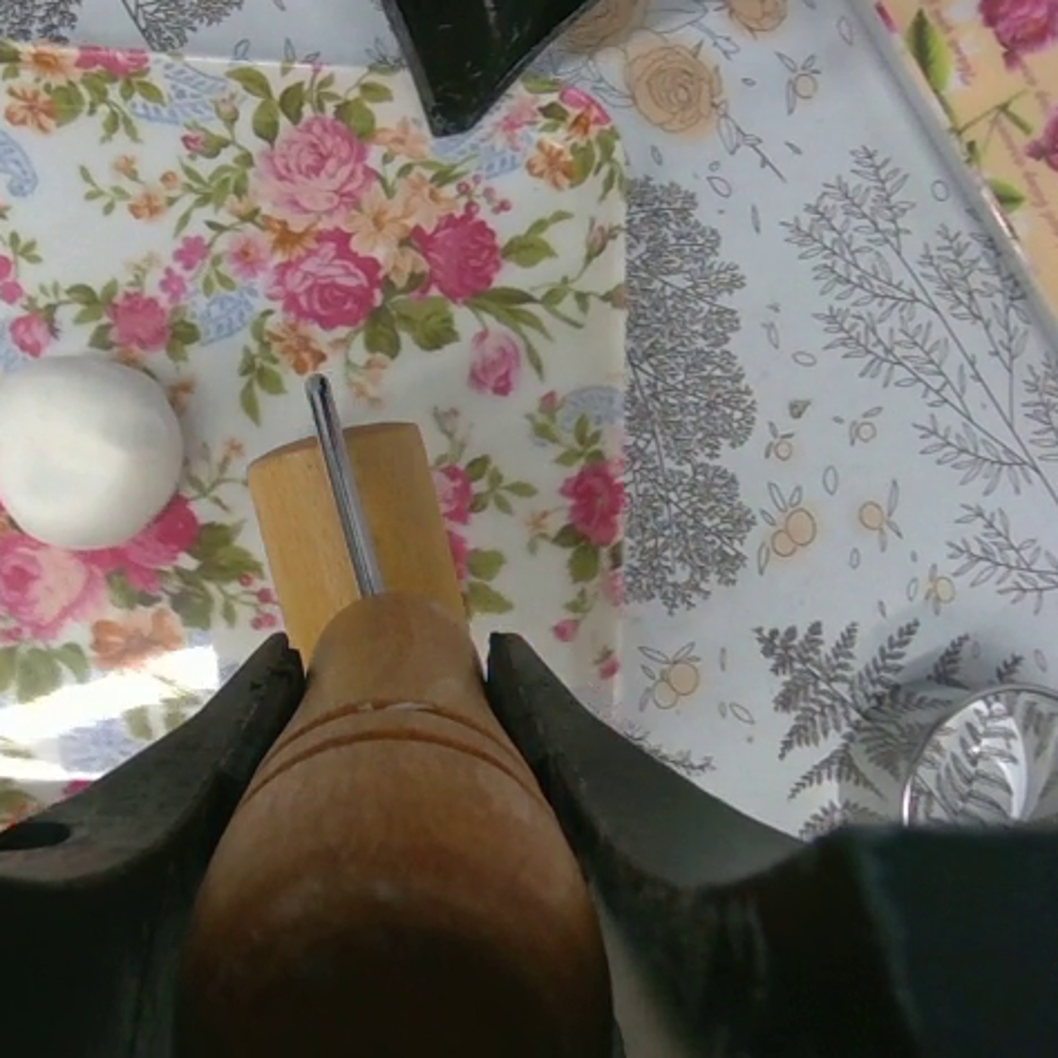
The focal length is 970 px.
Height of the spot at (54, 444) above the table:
3 cm
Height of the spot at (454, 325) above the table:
0 cm
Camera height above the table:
28 cm
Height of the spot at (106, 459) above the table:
3 cm
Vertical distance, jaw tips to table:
13 cm
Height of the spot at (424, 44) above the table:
4 cm
